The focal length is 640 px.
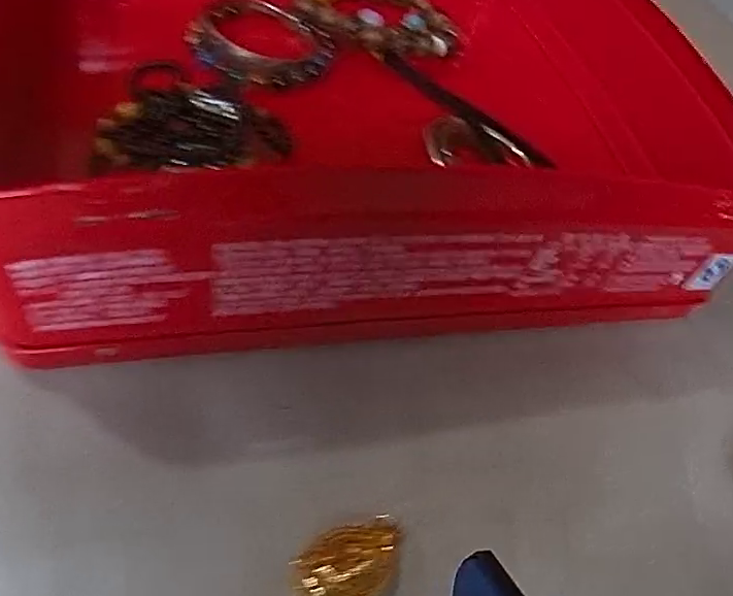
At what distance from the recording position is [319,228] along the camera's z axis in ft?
0.431

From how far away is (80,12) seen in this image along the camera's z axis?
0.244 m

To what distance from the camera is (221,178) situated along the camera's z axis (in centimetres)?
11.3

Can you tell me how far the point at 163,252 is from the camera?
0.408 feet

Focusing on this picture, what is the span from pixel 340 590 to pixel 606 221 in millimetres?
111

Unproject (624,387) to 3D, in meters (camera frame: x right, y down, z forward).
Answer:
(0.086, 0.026, 0.195)

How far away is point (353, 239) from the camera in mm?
138

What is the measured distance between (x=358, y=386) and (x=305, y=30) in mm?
165

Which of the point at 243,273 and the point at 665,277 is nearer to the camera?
the point at 243,273

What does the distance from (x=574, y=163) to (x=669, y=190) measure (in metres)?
0.108

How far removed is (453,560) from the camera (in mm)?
149

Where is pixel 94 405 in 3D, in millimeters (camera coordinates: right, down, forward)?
(-68, 27, 147)

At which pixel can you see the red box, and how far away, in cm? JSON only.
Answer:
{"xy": [359, 282], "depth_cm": 15.2}

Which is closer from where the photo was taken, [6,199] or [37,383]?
[6,199]

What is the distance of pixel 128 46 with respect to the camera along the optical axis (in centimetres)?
23.3

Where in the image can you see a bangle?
(256, 39)

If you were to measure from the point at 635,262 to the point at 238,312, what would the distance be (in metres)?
0.116

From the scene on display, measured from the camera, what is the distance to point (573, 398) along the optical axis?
187 millimetres

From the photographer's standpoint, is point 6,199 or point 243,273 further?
point 243,273
